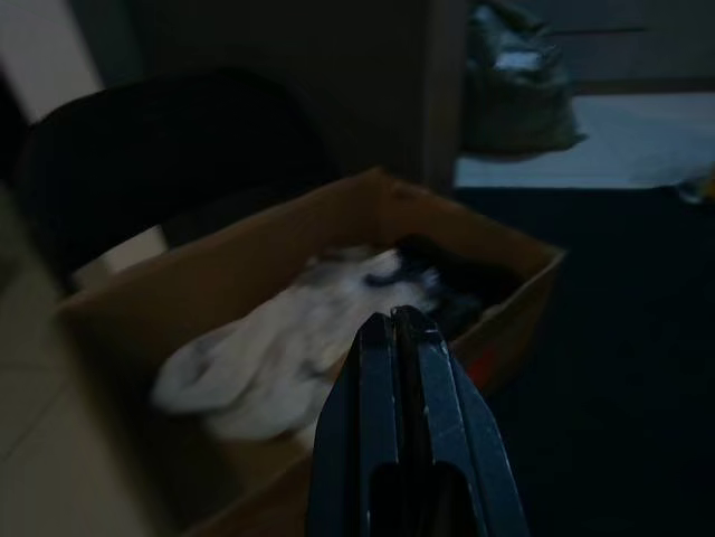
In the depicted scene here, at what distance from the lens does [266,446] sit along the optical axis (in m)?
0.485

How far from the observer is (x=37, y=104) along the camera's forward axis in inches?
27.07

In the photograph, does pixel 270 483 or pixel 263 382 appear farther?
pixel 263 382

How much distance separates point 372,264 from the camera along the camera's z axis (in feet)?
1.844

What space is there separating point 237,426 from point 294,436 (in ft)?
0.199

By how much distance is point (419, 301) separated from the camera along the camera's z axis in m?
0.497

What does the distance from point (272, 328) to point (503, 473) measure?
0.464 metres

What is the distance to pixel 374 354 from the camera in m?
0.086

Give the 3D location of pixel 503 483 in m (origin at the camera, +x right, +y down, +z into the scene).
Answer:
(0.020, 0.031, 0.065)

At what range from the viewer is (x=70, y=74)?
655 millimetres

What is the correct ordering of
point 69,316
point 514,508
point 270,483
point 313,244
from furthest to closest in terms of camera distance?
1. point 313,244
2. point 69,316
3. point 270,483
4. point 514,508

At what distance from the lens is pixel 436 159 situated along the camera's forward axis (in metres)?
0.766

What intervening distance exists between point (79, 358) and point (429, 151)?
1.882 ft

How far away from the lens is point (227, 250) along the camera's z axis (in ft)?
1.819

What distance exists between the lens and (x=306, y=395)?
1.593ft

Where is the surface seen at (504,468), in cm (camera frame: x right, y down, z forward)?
(2.1, 2.9, 6.8)

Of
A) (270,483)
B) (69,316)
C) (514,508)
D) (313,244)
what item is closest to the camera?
(514,508)

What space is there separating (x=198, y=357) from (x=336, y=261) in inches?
8.34

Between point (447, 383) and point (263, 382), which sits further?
point (263, 382)

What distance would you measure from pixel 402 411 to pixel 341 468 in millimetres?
13

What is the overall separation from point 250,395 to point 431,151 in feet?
1.580

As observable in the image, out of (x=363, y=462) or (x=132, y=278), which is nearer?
(x=363, y=462)

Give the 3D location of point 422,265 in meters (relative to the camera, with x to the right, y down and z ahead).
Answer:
(0.078, -0.003, 0.592)
